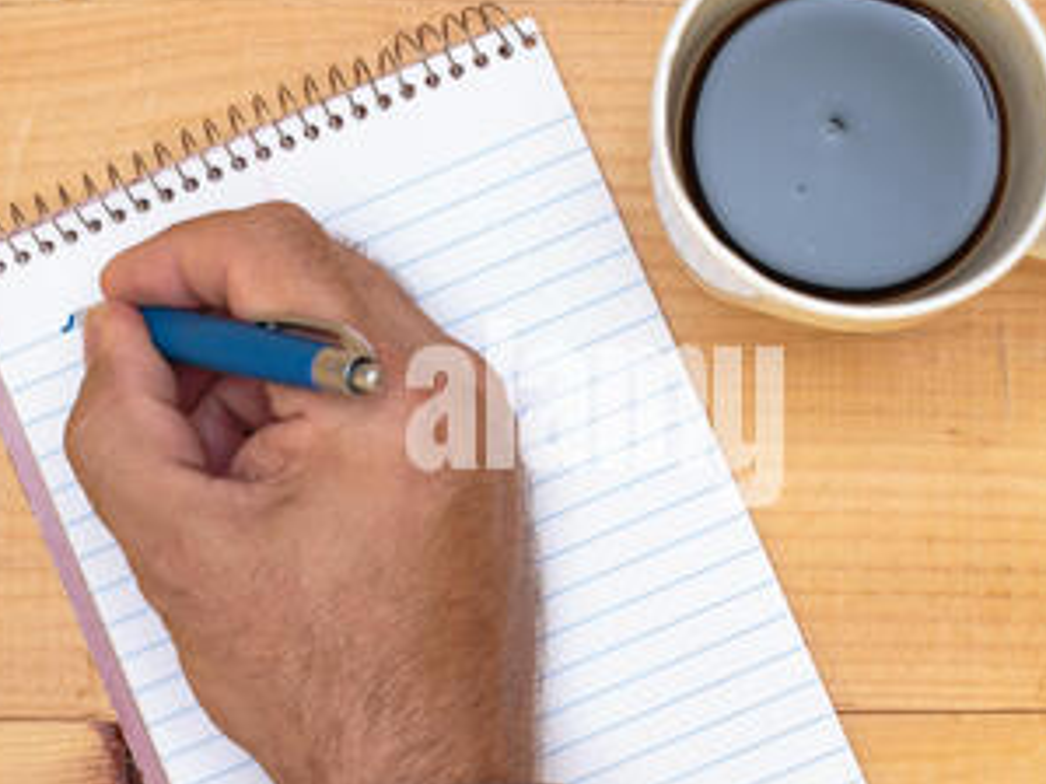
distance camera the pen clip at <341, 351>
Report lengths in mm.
It's roughly 461mm from the lens.
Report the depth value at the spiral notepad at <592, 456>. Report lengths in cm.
About 49.9cm from the camera.
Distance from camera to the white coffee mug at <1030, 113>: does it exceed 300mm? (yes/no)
yes
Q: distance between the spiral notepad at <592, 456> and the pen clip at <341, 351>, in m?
0.071m
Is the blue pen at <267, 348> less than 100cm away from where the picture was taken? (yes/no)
yes
